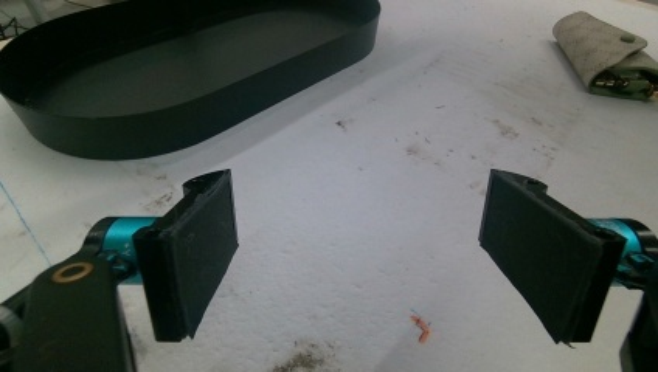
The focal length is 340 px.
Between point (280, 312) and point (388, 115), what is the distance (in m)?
0.157

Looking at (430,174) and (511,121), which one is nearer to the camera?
(430,174)

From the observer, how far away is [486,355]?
0.438 ft

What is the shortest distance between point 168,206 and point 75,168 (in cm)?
6.5

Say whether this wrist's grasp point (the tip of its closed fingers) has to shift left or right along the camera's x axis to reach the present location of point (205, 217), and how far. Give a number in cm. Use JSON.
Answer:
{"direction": "left", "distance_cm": 3.9}

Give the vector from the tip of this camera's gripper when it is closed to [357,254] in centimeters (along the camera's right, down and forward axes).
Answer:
(0.4, 2.5, 4.8)

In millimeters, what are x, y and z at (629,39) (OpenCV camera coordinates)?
(253, -124, 283)

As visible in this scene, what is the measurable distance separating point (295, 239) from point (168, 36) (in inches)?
9.39

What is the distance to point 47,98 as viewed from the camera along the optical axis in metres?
0.228

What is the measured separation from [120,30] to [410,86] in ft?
0.787

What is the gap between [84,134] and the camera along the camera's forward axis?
18.0cm

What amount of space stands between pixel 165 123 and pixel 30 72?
0.126m

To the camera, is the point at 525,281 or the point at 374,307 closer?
the point at 525,281

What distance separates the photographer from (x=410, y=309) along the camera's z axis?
144mm

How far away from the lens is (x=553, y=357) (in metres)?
0.134

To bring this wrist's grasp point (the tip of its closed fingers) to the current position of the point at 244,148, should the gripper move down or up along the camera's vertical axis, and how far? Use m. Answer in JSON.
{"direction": "up", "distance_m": 0.031}

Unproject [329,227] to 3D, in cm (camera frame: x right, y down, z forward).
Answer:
(0.0, 2.1, 17.2)

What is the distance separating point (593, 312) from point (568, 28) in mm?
356

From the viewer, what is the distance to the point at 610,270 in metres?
0.065

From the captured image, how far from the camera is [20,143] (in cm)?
19.9

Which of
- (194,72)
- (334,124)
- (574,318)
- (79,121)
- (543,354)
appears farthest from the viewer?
(194,72)

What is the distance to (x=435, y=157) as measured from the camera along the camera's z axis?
8.39 inches

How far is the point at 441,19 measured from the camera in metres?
0.378

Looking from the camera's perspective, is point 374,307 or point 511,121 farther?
point 511,121

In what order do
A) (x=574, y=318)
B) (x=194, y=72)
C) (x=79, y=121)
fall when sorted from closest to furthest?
(x=574, y=318) < (x=79, y=121) < (x=194, y=72)

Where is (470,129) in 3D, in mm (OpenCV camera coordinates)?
(100, -40, 236)

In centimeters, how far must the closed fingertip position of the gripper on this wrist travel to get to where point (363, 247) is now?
5.6
